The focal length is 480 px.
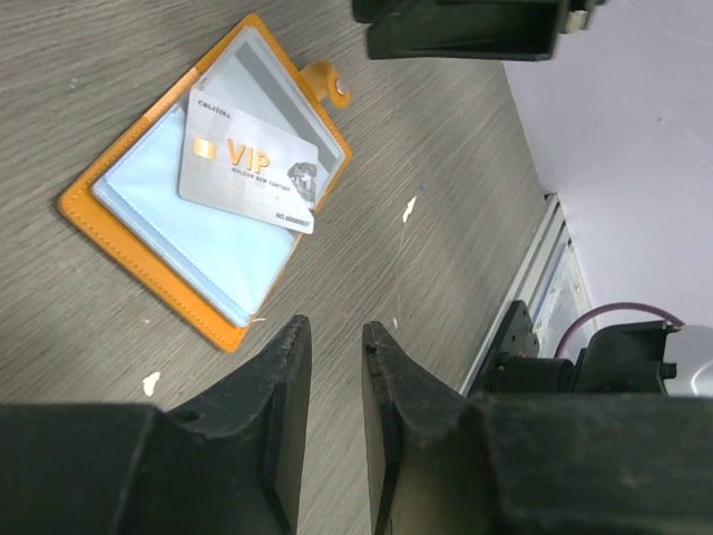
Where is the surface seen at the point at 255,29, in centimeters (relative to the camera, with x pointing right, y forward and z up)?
(-5.5, 26.2, 13.0)

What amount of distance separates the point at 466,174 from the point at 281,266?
0.26 m

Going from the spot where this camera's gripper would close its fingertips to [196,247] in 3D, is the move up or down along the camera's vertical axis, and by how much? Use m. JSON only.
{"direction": "up", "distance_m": 0.028}

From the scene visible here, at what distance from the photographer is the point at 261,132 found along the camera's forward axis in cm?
25.3

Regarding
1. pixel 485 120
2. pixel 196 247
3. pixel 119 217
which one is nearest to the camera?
pixel 119 217

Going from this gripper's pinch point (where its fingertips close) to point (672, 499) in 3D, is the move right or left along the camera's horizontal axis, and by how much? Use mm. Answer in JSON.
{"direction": "right", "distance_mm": 27}

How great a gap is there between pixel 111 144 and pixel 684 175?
0.60 metres

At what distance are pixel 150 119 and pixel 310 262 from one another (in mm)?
118

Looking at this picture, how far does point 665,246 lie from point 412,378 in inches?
25.54

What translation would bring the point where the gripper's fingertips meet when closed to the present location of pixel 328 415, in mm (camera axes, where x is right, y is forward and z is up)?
(-10, 140, -70)

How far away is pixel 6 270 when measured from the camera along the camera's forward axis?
0.17m

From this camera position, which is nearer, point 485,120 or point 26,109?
point 26,109

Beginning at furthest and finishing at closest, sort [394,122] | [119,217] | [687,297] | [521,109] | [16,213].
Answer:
[687,297] > [521,109] > [394,122] > [119,217] > [16,213]

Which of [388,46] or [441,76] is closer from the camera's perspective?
[388,46]

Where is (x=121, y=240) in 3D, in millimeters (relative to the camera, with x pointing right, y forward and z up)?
(-98, 198, 11)

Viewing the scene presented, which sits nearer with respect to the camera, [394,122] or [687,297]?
[394,122]

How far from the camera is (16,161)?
17.5 centimetres

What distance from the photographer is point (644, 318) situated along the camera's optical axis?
26.88 inches

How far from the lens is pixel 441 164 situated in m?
0.42

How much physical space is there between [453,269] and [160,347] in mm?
272

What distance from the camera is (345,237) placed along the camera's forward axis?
31.6cm

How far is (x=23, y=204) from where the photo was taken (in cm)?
17.6

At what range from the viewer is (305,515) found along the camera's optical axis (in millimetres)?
268

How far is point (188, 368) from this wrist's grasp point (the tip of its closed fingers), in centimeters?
10.6

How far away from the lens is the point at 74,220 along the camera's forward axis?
18.4 centimetres

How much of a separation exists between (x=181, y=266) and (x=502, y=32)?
0.18 metres

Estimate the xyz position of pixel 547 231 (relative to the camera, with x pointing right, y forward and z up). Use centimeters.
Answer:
(23.8, 60.7, 4.5)
